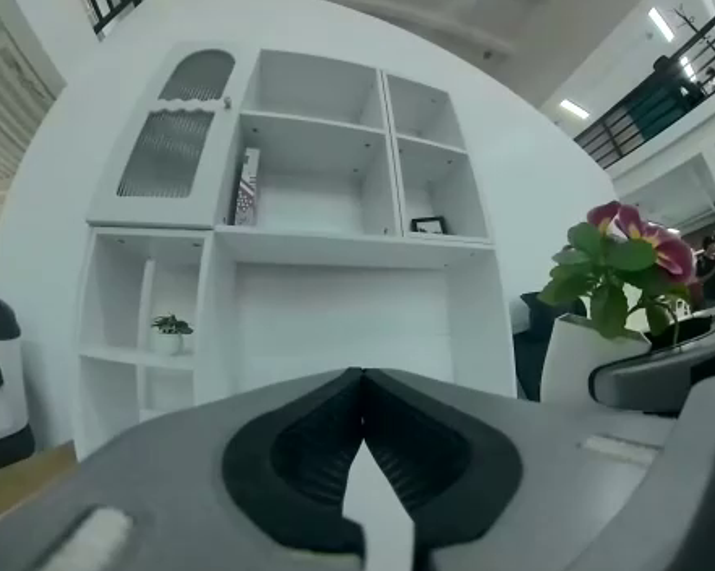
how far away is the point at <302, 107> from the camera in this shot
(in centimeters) Roughly 78.0 centimeters
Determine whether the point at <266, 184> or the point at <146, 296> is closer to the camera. The point at <146, 296>
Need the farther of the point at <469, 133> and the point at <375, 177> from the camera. The point at <469, 133>
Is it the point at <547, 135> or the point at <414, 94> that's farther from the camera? The point at <547, 135>
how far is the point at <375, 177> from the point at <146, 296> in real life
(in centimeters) Roughly 74.3 centimeters
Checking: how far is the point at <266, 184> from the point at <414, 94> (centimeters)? Roughly 63.1 centimeters
